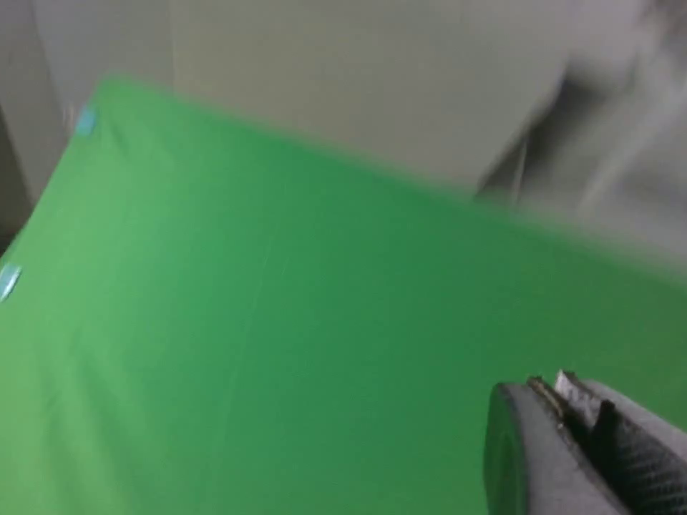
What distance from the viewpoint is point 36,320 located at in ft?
1.50

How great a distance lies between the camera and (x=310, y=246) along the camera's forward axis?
20.51 inches

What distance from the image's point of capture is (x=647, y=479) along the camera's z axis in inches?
3.54

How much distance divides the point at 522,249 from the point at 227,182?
0.26 meters

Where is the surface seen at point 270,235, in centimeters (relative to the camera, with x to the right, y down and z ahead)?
(-5.9, -1.8, 52.1)

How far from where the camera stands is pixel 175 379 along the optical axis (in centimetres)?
43.7

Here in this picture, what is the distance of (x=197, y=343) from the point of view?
1.494 feet

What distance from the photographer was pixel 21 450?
1.317 feet

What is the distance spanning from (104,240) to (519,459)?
0.45 m

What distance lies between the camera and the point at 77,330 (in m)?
0.45

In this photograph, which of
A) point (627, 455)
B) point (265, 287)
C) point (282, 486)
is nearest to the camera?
point (627, 455)

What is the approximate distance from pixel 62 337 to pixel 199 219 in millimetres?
139

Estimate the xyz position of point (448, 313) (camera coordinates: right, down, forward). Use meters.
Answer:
(0.081, 0.044, 0.506)

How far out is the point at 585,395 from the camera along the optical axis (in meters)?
0.11

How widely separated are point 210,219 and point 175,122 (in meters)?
0.11

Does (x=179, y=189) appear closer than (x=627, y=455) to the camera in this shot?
No

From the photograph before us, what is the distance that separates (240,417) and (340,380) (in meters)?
0.07

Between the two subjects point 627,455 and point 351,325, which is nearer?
point 627,455

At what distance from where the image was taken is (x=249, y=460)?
1.355 ft

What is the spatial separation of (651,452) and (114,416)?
38.4 cm

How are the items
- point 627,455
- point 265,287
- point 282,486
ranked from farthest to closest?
point 265,287 > point 282,486 > point 627,455

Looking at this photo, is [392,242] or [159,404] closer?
[159,404]

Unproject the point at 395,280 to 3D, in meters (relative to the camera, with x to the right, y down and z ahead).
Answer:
(0.041, 0.018, 0.516)
